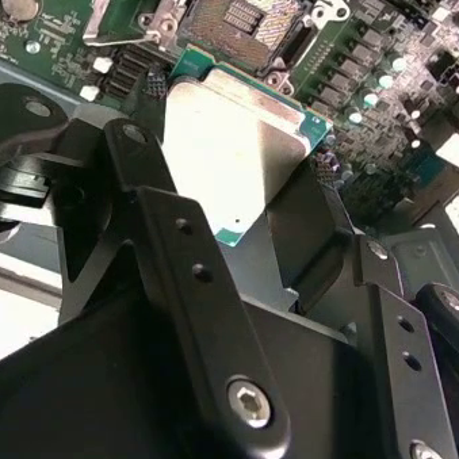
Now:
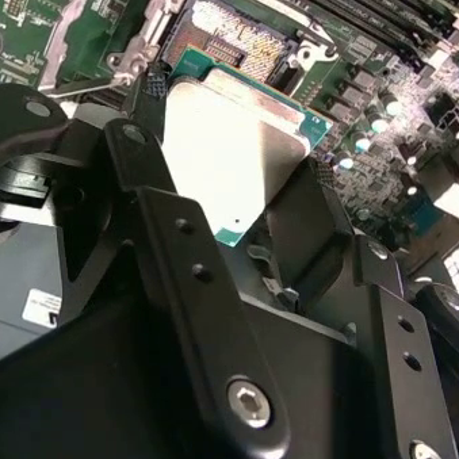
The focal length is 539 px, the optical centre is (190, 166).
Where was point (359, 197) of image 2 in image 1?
[367, 151]
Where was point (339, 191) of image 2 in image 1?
[348, 146]
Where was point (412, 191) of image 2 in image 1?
[416, 144]
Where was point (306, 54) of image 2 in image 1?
[320, 13]
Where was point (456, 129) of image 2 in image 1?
[456, 84]
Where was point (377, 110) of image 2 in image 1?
[383, 67]
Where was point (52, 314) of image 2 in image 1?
hidden
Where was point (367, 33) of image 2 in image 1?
out of view
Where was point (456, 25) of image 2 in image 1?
out of view
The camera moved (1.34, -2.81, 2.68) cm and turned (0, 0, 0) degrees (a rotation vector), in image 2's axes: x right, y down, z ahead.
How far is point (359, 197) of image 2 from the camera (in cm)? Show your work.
Same point in image 1: (367, 151)
Lens distortion: small
Without the rotation = (367, 151) rotated by (0, 0, 0) degrees = (367, 151)
Disparity in y = 151 − 197 = -46 px
Pixels from centre = 151 − 166 = -15 px
Depth = (focal length × move down − pixels from centre × move ahead) ÷ disparity = (539 × (-2.81) − (-15) × 2.68) ÷ (-46) = (-1514.59 − (-40.2)) ÷ (-46) = -1474.39 ÷ (-46) = 32.1 cm
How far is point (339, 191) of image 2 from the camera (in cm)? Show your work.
Same point in image 1: (348, 146)
Lens distortion: small
Without the rotation = (348, 146) rotated by (0, 0, 0) degrees = (348, 146)
Disparity in y = 146 − 191 = -45 px
Pixels from centre = 146 − 166 = -20 px
Depth = (focal length × move down − pixels from centre × move ahead) ÷ disparity = (539 × (-2.81) − (-20) × 2.68) ÷ (-45) = (-1514.59 − (-53.6)) ÷ (-45) = -1460.99 ÷ (-45) = 32.5 cm
